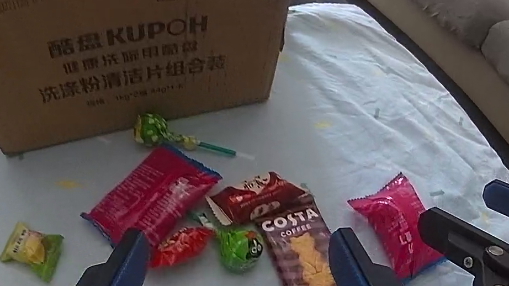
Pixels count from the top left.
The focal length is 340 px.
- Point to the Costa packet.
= <306, 273>
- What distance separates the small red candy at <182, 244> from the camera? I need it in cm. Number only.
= 18.0
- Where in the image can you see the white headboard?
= Not in the image.
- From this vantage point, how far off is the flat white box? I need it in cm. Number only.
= Flat white box not found.
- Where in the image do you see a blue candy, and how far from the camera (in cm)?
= Not in frame.
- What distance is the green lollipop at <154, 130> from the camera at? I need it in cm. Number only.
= 23.8
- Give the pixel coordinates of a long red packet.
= <154, 201>
